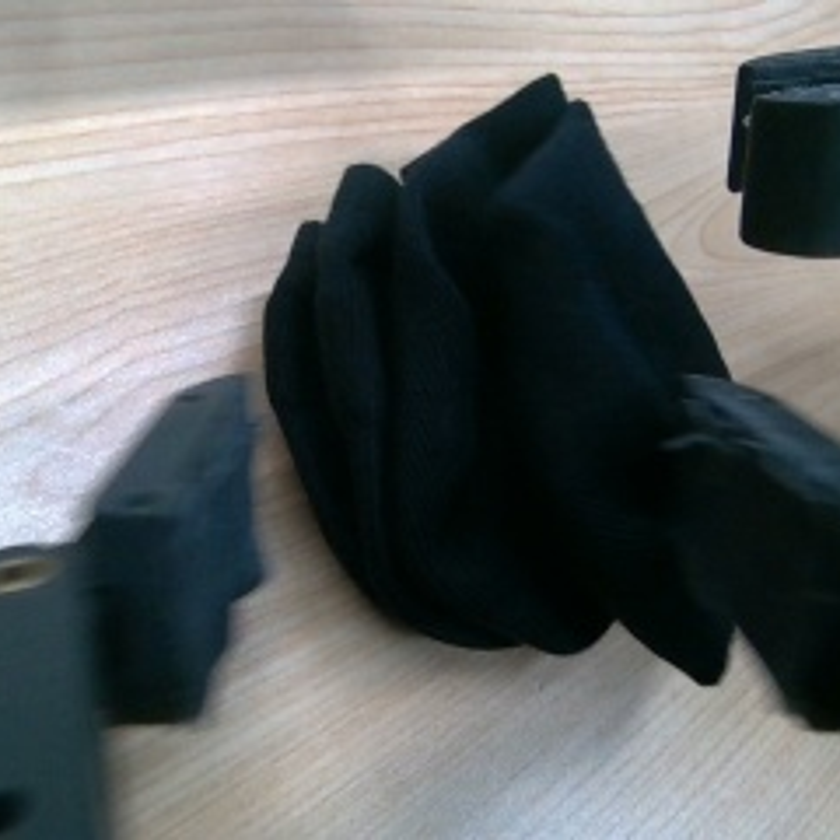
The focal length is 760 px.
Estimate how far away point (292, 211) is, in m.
0.147
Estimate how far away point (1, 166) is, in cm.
12.5
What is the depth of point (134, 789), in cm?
9.6
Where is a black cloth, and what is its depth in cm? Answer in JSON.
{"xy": [488, 334], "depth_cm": 10.4}
